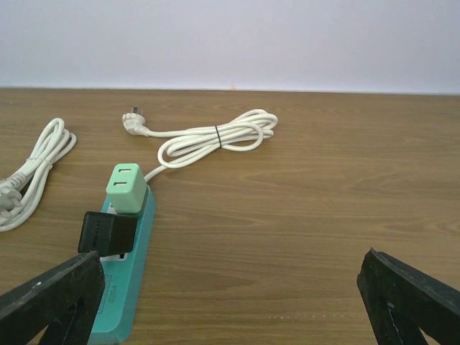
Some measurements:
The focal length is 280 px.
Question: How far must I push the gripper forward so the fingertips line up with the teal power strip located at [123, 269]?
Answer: 4.7 in

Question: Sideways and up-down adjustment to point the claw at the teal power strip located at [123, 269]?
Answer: 3.9 in left / 4.7 in down

